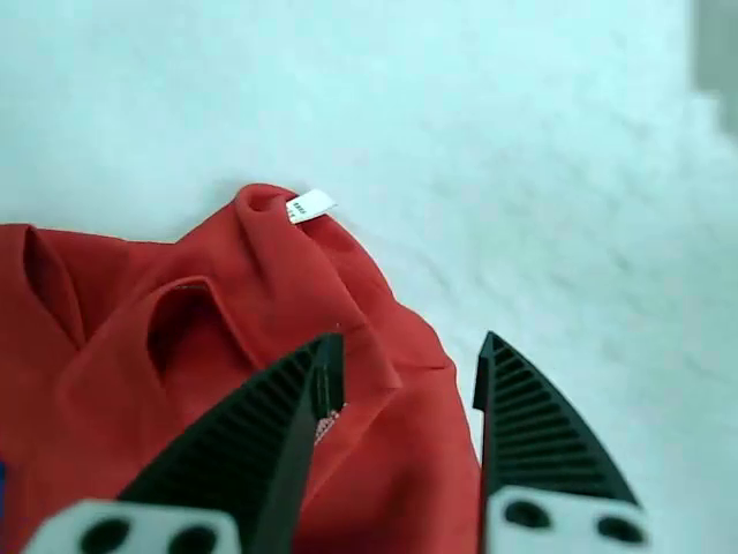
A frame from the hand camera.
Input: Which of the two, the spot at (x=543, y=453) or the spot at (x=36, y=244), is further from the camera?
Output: The spot at (x=36, y=244).
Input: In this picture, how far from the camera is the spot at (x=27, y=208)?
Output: Approx. 0.196 metres.
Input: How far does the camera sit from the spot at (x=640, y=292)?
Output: Approx. 0.185 metres.
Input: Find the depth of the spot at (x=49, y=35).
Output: Approx. 0.180 metres.
